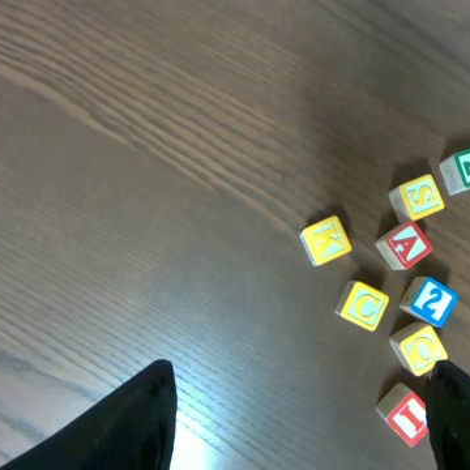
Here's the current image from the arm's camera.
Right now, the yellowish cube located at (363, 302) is 24 cm from the gripper tips.
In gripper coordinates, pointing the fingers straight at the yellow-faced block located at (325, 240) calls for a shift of 2 cm to the right and 8 cm down.
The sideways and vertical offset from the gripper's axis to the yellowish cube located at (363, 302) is 5 cm to the right and 12 cm down.
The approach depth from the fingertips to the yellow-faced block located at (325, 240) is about 22 cm.
